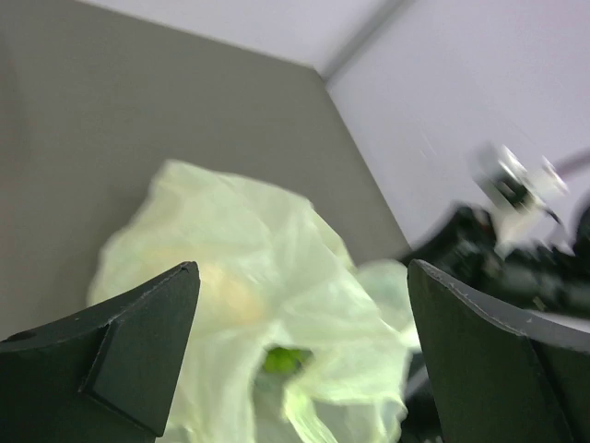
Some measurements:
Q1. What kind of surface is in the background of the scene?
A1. It is a plain, flat, dark grey surface with a paler area beyond its edge.

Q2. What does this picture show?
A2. A crumpled, pale green translucent bag with something bright green inside sits between two dark gripper fingers, with blurry black and white equipment to the right.

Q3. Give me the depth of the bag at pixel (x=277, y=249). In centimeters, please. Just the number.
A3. 35.1

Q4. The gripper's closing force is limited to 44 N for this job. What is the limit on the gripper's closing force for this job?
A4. The closing force is limited to 44 N.

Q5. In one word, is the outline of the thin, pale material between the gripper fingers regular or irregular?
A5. Irregular

